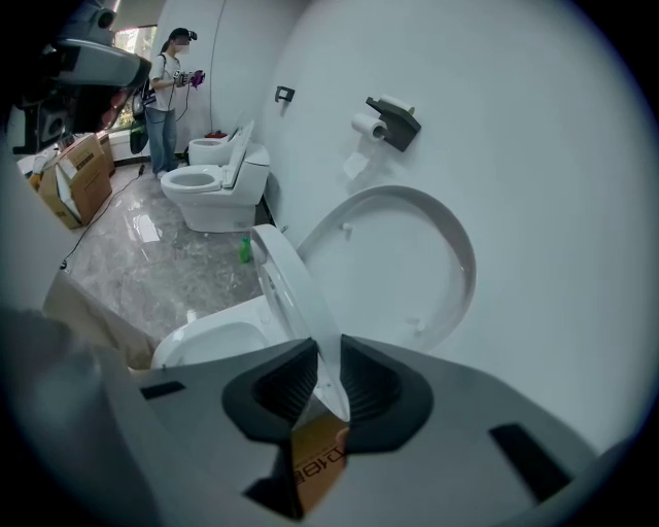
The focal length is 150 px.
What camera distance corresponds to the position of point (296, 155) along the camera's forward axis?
35.49 inches

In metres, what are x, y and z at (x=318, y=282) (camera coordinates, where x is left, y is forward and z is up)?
(0.027, 0.430, -0.064)

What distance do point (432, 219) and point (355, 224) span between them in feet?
0.519

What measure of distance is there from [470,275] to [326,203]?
65.0 centimetres

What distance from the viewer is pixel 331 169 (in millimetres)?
663

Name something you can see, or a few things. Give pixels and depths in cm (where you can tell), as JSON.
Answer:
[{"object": "seat", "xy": [282, 276]}, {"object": "lid", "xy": [406, 261], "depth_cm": 27.3}, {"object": "person", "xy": [168, 93]}]

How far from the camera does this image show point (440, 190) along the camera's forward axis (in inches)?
13.19

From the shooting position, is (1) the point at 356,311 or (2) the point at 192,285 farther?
(2) the point at 192,285

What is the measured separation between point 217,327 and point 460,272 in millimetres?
643

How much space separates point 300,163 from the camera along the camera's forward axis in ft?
2.860

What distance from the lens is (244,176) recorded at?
2.733ft

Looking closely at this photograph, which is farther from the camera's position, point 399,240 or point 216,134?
point 216,134

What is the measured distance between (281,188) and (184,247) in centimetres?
86.6

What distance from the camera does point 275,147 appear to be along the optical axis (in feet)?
3.790

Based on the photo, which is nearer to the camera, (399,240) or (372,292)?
(399,240)

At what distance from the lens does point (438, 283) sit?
23.5cm

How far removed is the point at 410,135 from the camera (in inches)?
13.72

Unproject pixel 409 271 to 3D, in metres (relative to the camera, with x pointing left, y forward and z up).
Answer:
(-0.151, 0.270, -0.022)
